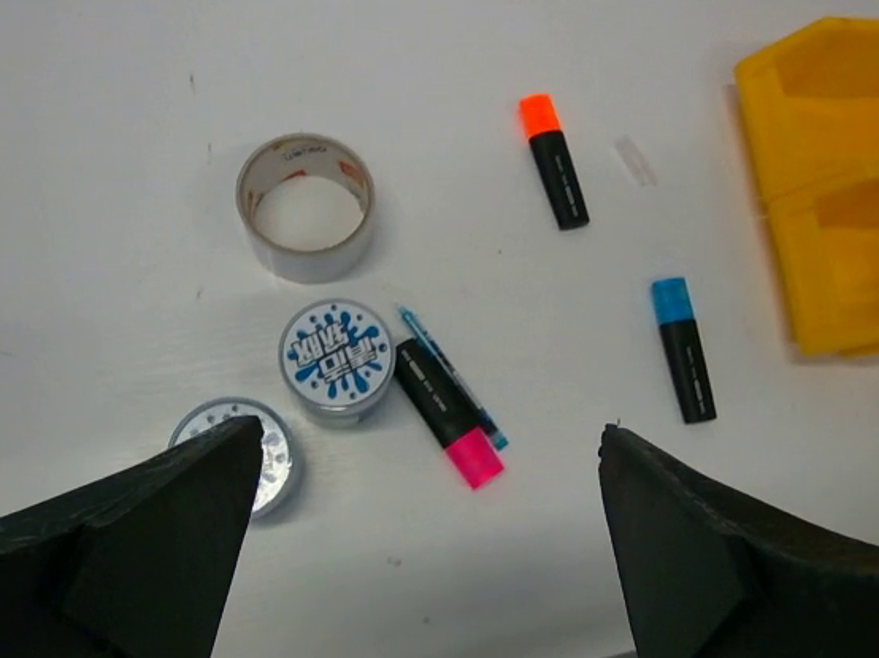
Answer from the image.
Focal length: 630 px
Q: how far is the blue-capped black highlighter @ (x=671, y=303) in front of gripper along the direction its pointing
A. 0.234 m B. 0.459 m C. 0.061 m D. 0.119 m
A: A. 0.234 m
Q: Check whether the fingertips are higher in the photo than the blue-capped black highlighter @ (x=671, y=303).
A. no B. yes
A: A. no
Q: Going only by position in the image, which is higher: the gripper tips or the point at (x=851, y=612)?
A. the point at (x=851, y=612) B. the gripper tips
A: B. the gripper tips
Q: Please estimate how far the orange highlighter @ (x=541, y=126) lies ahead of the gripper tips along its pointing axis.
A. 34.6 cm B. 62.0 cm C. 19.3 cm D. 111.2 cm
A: A. 34.6 cm
